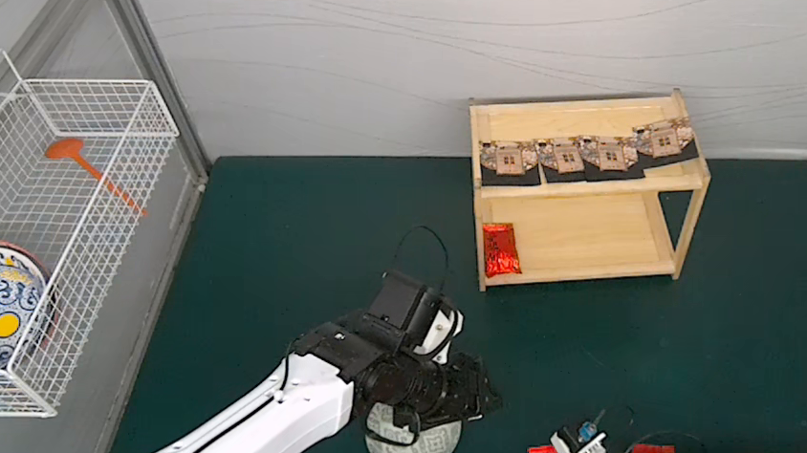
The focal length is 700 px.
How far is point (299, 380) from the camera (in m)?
0.56
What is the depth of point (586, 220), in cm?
112.7
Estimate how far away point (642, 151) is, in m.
0.96
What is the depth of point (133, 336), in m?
1.07
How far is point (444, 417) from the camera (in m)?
0.73
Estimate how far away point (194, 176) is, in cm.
125.0
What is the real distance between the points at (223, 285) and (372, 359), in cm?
57.0
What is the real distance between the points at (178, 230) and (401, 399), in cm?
70.0
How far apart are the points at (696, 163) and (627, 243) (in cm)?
20.8
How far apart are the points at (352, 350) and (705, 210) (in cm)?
54.3
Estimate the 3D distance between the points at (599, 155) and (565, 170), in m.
0.06
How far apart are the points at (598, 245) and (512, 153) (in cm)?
23.5
